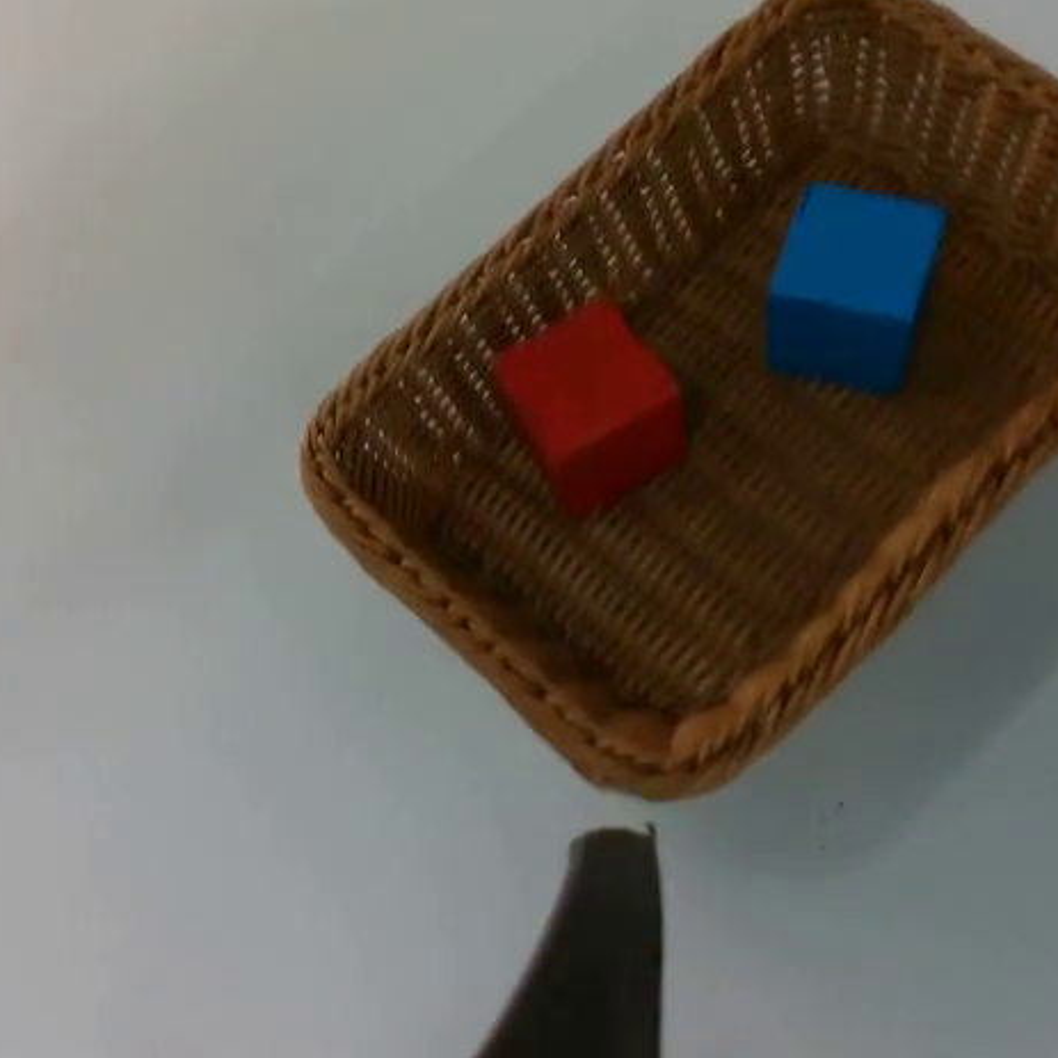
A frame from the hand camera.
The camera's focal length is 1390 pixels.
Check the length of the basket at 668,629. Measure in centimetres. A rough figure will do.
Roughly 29 cm

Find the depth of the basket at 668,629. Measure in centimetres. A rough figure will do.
Roughly 49 cm

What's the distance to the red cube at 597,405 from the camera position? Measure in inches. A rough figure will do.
Roughly 18 in

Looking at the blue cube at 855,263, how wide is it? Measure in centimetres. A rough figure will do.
Roughly 5 cm

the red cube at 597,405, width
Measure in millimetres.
Roughly 52 mm

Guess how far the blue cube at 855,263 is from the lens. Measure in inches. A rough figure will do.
Roughly 19 in

